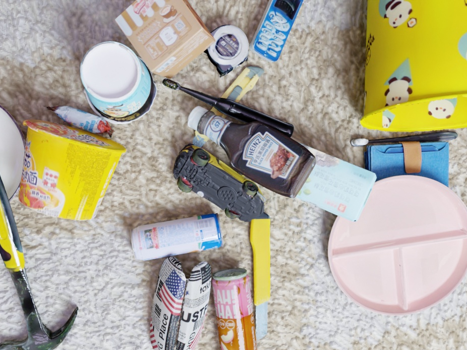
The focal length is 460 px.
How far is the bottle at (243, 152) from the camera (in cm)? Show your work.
Edge pixels: (190, 112), (306, 178)
Physical size ≈ 19.4 cm
Size in the image = √((306 - 190)² + (178 - 112)²) = 133 px
Depth = focal length · physical size / size in the image = 460 · 19.4 / 133 = 67.1 cm
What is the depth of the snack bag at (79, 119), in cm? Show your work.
Edge pixels: (46, 106), (113, 131)
Physical size ≈ 10.6 cm
Size in the image = √((113 - 46)² + (131 - 106)²) = 72 px
Depth = focal length · physical size / size in the image = 460 · 10.6 / 72 = 67.7 cm
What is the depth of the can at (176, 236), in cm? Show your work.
Edge pixels: (131, 245), (220, 229)
Physical size ≈ 13.6 cm
Size in the image = √((220 - 131)² + (245 - 229)²) = 90 px
Depth = focal length · physical size / size in the image = 460 · 13.6 / 90 = 69.5 cm
